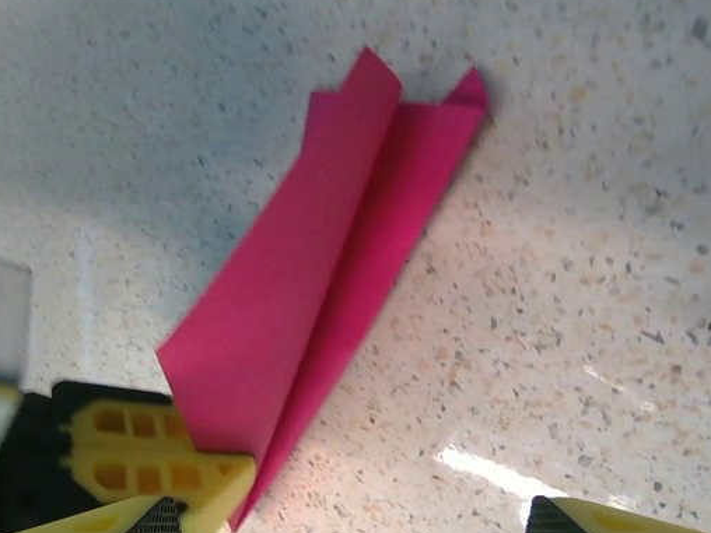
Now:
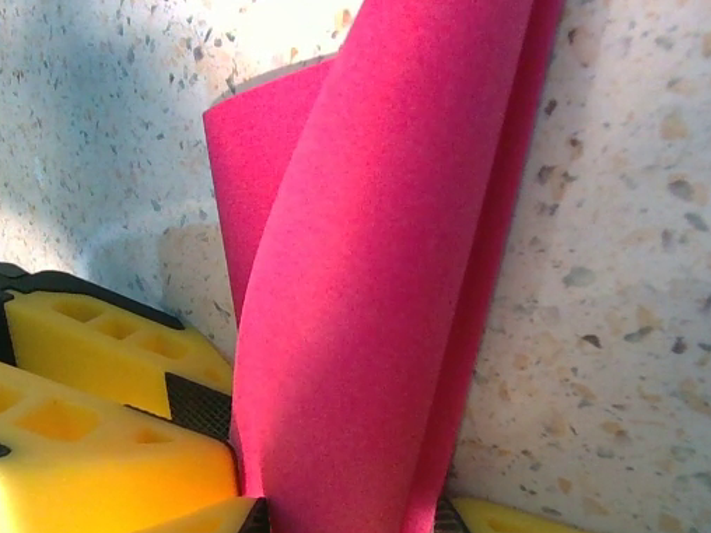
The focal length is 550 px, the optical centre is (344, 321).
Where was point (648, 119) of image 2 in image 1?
[457, 32]
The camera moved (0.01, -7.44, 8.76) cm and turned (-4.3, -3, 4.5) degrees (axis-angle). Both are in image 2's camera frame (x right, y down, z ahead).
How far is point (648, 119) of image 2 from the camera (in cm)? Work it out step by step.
Match in image 1: (457, 32)
Lens distortion: small
Corrected for the turn = (457, 32) rotated by (4.3, 3, -4.5) degrees = (467, -36)
Parallax in x = 467 - 648 = -181 px
Pixels from centre = 467 - 344 = 123 px
Depth = (focal length × move right - pixels from centre × move ahead) / parallax = (550 × 0.01 - 123 × 8.76) / (-181) = (5.5 - 1077.48) / (-181) = -1071.98 / (-181) = 5.9 cm
